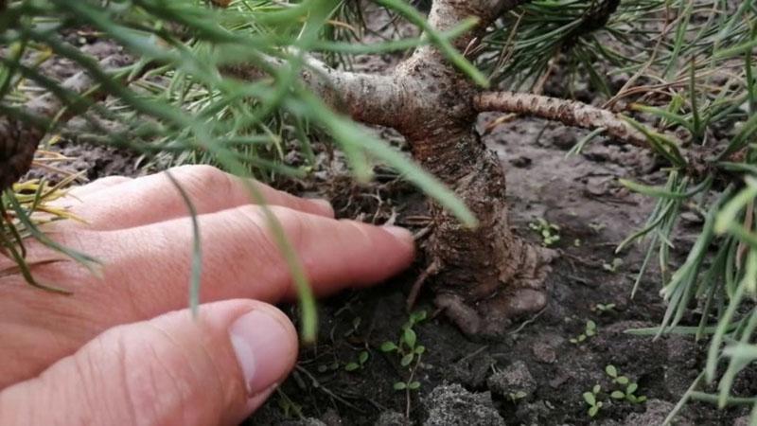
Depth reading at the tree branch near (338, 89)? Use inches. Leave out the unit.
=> 11.9
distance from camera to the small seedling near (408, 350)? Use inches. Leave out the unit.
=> 13.0
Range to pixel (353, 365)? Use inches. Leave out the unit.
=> 12.9
